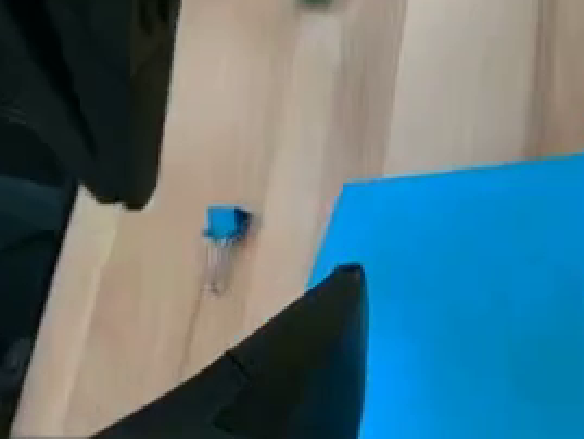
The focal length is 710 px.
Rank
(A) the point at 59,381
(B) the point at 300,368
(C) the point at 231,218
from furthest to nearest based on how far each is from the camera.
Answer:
(A) the point at 59,381
(C) the point at 231,218
(B) the point at 300,368

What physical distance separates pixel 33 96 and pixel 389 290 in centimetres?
8.1

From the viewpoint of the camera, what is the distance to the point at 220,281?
0.216 metres

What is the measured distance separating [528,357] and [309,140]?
97 millimetres

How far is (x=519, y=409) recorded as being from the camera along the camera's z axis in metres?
0.123

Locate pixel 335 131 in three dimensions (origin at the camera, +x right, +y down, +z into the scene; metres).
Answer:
(0.012, -0.024, 0.193)

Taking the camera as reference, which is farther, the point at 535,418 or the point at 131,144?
the point at 131,144

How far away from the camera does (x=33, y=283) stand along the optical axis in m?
0.320

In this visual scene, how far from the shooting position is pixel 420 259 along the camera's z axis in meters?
0.151

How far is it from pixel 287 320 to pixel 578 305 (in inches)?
2.40

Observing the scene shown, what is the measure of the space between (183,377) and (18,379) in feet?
0.367

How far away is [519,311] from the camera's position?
12.8 cm

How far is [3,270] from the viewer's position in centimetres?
32.1

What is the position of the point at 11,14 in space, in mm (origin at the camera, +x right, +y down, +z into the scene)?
(-47, -36, 128)

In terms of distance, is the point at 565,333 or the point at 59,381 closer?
the point at 565,333

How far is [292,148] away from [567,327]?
106 millimetres

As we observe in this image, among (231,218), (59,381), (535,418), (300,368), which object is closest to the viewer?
(300,368)

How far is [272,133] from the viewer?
0.710 feet

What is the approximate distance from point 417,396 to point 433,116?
65 mm

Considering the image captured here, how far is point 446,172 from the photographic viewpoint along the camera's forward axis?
0.153m

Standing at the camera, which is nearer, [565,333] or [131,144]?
[565,333]

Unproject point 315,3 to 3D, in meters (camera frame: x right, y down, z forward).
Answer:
(0.008, -0.068, 0.218)

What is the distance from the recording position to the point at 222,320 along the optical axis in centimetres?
20.9
